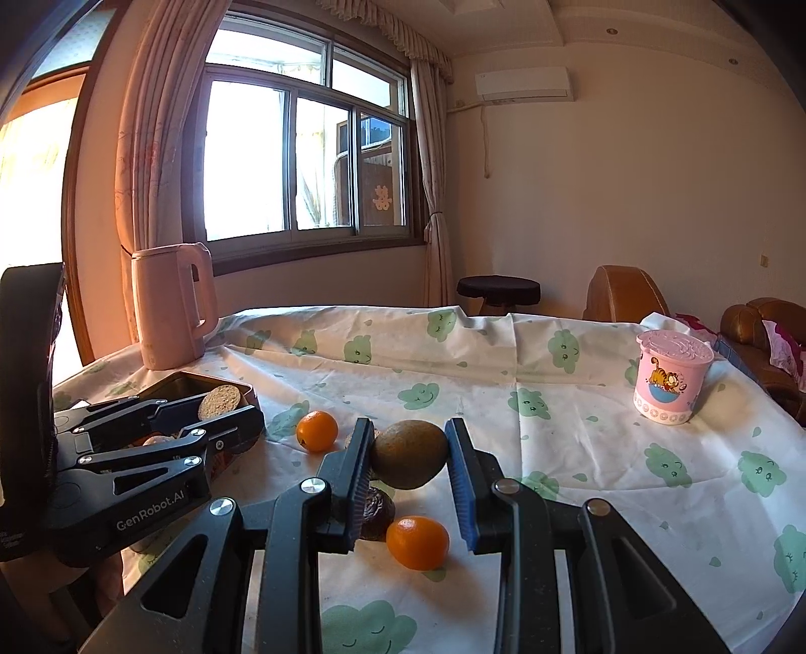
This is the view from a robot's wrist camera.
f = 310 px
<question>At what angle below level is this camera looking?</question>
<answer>18 degrees</answer>
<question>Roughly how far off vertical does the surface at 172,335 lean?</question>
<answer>5 degrees</answer>
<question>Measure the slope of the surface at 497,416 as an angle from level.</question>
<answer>0 degrees</answer>
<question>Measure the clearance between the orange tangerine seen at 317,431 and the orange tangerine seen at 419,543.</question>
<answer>12 centimeters</answer>
